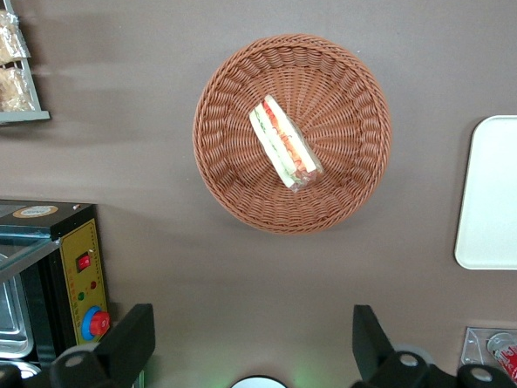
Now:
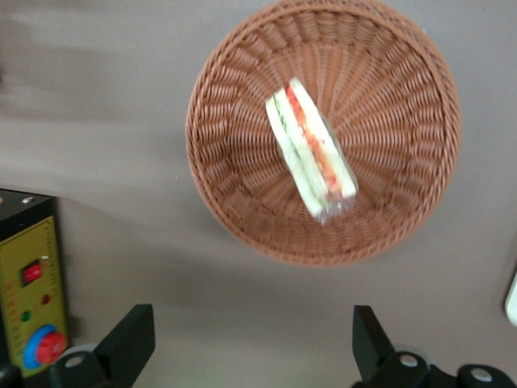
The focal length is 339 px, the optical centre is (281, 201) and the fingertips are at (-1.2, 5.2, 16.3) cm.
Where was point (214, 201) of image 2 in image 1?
[218, 191]
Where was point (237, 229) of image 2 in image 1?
[237, 211]
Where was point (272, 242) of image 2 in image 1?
[265, 218]
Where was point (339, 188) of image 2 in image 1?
[304, 166]
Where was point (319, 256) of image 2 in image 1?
[301, 225]
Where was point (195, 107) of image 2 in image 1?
[198, 122]
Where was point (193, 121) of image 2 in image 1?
[197, 133]
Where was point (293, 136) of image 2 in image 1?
[270, 135]
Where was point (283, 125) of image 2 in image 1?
[263, 129]
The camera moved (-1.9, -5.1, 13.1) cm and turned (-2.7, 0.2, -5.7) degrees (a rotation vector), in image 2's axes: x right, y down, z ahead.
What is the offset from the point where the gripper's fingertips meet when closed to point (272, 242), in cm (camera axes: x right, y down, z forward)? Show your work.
Same point in image 1: (265, 218)
Lens distortion: small
Corrected for the turn = (265, 218) rotated by (2.7, -0.2, 5.7) degrees = (263, 200)
Shift in y = 200 - 242 = -42 px
Pixels from centre = 200 - 201 = -1 px
Depth = (focal length × move down - pixels from centre × move ahead) / shift = (339 × (-5.1) - (-1) × 13.1) / (-42) = (-1728.9 - (-13.1)) / (-42) = -1715.8 / (-42) = 40.9 cm
Right of the camera = (x - centre x) × depth / focal length = (272 - 281) × 40.9 / 339 = -1.1 cm
Down from the camera = (y - centre y) × depth / focal length = (242 - 201) × 40.9 / 339 = 4.9 cm
Offset = (right, down, depth) - fingertips = (-1.1, 4.9, 40.9) - (-1.2, 5.2, 16.3) = (0.1, -0.3, 24.6) cm
If I closed now, would that point be between the fingertips? no
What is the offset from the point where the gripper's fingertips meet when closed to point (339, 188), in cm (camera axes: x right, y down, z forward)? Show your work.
Same point in image 1: (304, 166)
Lens distortion: small
Corrected for the turn = (304, 166) rotated by (2.7, -0.2, 5.7) degrees = (307, 152)
Shift in y = 152 - 188 = -36 px
Pixels from centre = 152 - 201 = -49 px
Depth = (focal length × move down - pixels from centre × move ahead) / shift = (339 × (-5.1) - (-49) × 13.1) / (-36) = (-1728.9 - (-641.9)) / (-36) = -1087 / (-36) = 30.2 cm
Right of the camera = (x - centre x) × depth / focal length = (339 - 281) × 30.2 / 339 = 5.2 cm
Down from the camera = (y - centre y) × depth / focal length = (188 - 201) × 30.2 / 339 = -1.2 cm
Offset = (right, down, depth) - fingertips = (5.2, -1.2, 30.2) - (-1.2, 5.2, 16.3) = (6.4, -6.4, 13.9) cm
If I closed now, would that point be between the fingertips? no
